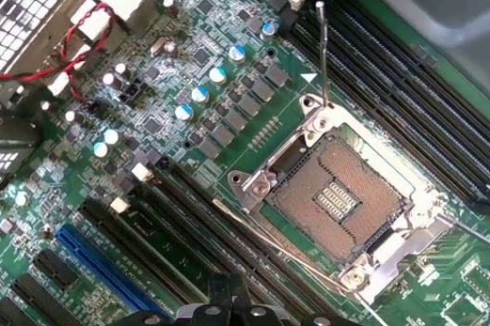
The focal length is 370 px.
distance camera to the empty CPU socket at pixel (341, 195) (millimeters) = 197
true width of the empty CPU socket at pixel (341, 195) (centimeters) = 5.8
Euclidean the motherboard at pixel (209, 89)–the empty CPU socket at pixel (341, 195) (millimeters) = 90
